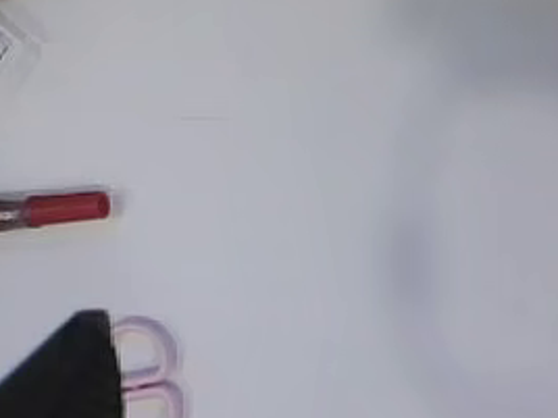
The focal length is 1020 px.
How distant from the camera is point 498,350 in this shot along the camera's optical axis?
1.304ft

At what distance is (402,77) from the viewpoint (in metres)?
0.414

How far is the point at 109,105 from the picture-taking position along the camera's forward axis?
45.0 centimetres

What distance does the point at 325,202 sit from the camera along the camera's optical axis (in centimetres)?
42.0

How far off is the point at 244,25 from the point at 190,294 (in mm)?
116

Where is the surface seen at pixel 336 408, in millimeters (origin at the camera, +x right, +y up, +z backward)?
(23, -79, -414)

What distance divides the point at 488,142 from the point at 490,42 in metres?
0.041

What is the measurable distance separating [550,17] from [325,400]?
0.583ft

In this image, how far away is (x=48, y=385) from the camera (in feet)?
0.328

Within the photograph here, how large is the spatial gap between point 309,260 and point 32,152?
5.30 inches

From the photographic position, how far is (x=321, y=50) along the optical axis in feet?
1.392

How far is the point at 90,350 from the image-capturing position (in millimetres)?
108

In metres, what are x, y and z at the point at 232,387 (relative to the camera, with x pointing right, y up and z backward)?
(-0.019, -0.072, -0.427)

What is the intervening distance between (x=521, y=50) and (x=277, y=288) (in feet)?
0.454

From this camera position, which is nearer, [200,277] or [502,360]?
[502,360]

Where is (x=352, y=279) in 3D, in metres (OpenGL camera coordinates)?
(0.030, -0.028, -0.415)

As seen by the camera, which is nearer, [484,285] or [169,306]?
[484,285]

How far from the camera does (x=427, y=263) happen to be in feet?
1.335

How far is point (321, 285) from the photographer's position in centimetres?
41.9

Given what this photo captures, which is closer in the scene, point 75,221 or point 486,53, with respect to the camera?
point 486,53

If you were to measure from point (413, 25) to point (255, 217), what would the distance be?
0.103m
